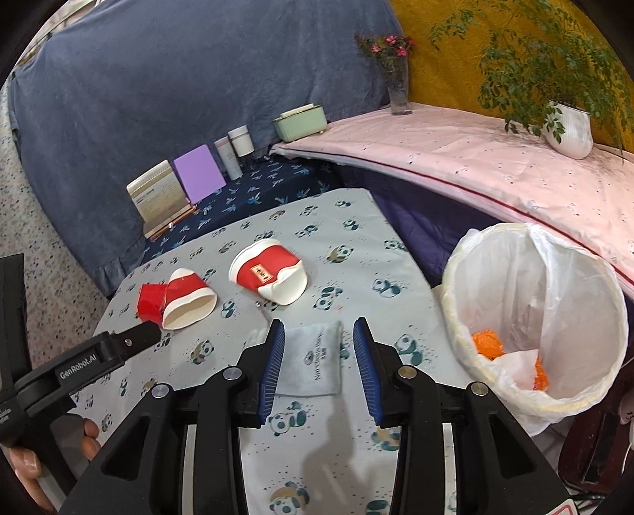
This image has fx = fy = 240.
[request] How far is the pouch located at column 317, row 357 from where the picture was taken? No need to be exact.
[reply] 22 centimetres.
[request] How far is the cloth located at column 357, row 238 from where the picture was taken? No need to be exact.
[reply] 35 centimetres.
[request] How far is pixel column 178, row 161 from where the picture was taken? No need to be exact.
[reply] 84 centimetres.
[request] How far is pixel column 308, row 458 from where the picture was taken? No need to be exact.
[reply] 15 centimetres.
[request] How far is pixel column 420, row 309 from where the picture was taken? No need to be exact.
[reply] 23 centimetres.
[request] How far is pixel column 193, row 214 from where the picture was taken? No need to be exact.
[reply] 79 centimetres.
